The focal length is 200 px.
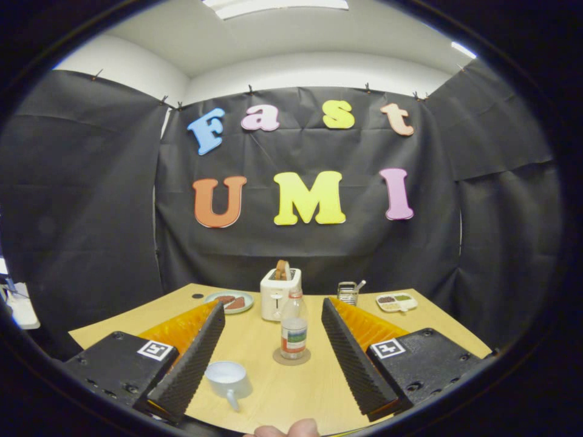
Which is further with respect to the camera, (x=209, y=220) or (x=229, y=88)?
(x=229, y=88)

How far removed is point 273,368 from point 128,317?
56.2 cm

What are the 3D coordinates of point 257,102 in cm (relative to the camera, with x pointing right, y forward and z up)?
(-21.1, 114.6, 92.3)

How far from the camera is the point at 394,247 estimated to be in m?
0.897

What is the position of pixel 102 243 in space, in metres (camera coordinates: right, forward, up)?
(-1.001, 0.698, -0.140)

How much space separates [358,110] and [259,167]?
77.3 cm

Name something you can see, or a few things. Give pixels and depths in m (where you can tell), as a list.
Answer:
- plate (248, 304): 0.674 m
- white toaster (277, 294): 0.585 m
- small wire rack (347, 292)
- round coaster (292, 357): 0.367 m
- small clear bottle (294, 325)
- wooden table (297, 388)

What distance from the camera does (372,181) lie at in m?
0.956

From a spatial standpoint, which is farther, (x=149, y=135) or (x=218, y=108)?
(x=218, y=108)

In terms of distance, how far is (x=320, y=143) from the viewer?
1.040m

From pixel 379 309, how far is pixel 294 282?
0.365 m

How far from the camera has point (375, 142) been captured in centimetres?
98.9

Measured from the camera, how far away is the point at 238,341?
463mm

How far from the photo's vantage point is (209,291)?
821mm

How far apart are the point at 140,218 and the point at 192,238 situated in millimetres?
377

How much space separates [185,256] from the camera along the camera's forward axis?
104.3 cm

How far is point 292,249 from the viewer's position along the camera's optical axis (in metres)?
0.953

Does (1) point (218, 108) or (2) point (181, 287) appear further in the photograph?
(1) point (218, 108)
